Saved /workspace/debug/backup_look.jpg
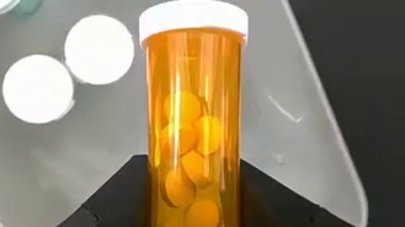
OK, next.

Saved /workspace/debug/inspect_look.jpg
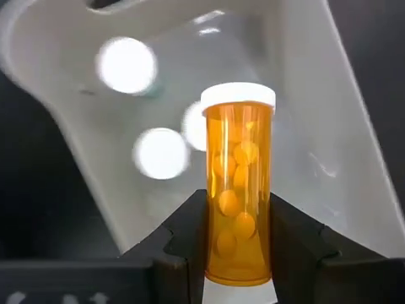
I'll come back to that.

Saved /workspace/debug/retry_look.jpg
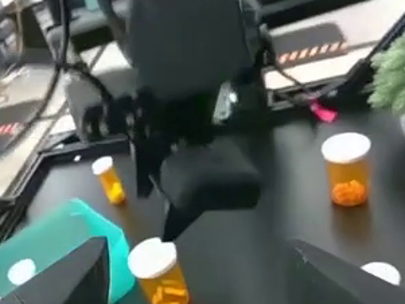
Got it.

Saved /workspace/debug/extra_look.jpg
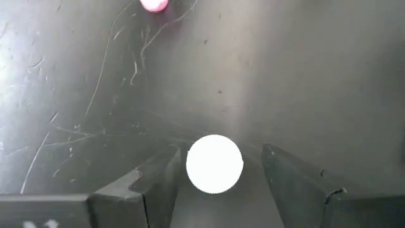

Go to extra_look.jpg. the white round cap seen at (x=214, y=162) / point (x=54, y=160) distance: 0.133 meters.
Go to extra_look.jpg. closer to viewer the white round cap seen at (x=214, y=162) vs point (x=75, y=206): Point (x=75, y=206).
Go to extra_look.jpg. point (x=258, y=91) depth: 0.160 meters.
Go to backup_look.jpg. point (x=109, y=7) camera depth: 0.205 meters.
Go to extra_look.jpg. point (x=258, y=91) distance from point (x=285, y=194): 0.094 meters.
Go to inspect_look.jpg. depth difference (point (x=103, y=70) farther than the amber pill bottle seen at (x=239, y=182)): 0.043 meters.
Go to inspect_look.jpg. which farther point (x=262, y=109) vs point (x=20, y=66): Point (x=20, y=66).
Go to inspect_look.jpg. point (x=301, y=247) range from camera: 0.066 meters.
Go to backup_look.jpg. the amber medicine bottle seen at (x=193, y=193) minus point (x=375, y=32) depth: -0.153 meters.
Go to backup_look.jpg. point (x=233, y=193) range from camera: 0.091 meters.
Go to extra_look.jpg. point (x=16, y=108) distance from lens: 0.157 meters.
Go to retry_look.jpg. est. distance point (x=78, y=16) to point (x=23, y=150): 2.015 meters.
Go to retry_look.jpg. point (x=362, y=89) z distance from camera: 0.632 meters.
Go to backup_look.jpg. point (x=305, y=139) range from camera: 0.240 meters.
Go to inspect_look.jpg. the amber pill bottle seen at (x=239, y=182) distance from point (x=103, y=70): 0.087 meters.
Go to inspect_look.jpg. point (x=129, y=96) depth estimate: 0.196 meters.
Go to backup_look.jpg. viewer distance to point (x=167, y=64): 0.090 meters.
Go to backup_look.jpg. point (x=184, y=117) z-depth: 0.088 meters.
